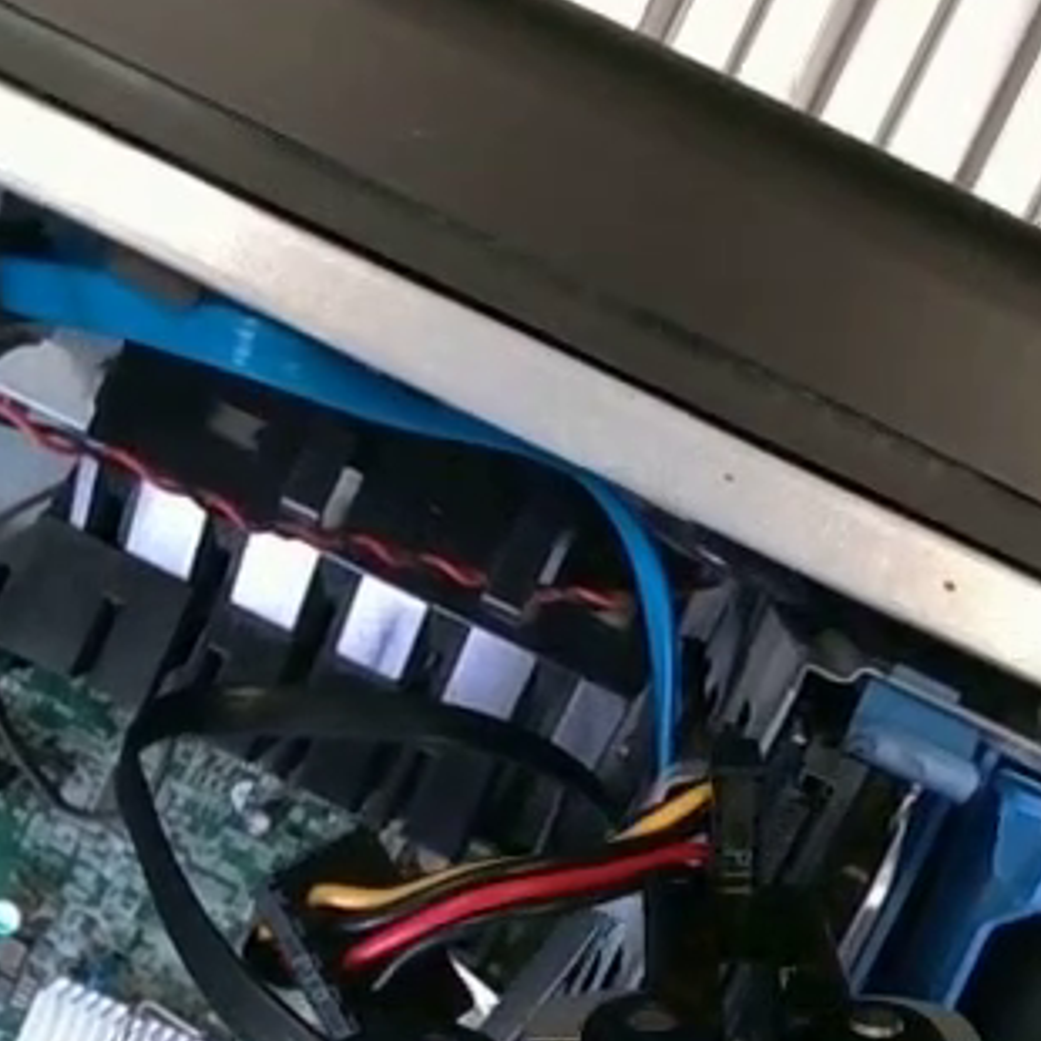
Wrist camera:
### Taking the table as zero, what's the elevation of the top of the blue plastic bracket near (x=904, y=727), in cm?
16.7cm

